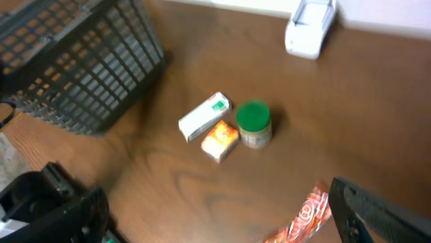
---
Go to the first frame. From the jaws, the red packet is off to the right as seen in the photo.
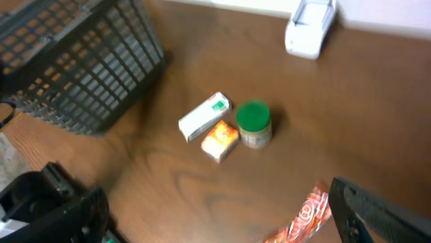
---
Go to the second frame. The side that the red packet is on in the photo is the right.
